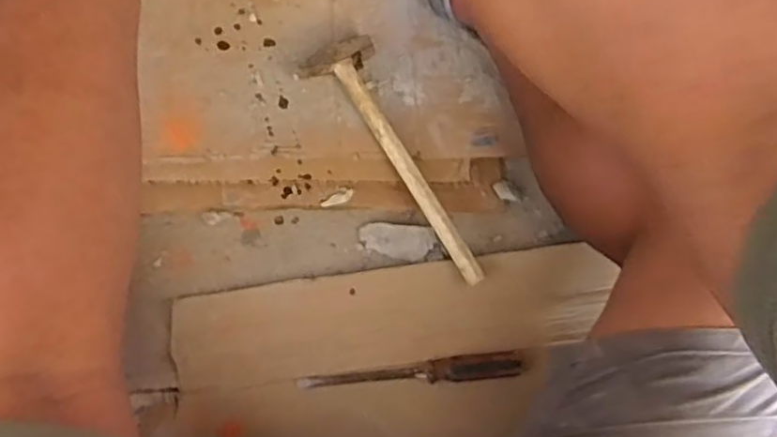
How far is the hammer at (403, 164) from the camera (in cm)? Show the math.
Edges: (310, 56), (483, 275)
True span parallel to the image plane: about 30.9 cm
Apparent span = sqrt((483 - 310)^2 + (275 - 56)^2) = 279 px
Focal length: about 640 px
Distance = focal length * true span / apparent span = 640 * 30.9 / 279 = 70.9 cm
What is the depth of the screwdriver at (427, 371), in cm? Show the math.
Edges: (297, 384), (529, 363)
True span parallel to the image plane: about 24.9 cm
Apparent span = sqrt((529 - 297)^2 + (384 - 363)^2) = 233 px
Distance = focal length * true span / apparent span = 640 * 24.9 / 233 = 68.4 cm
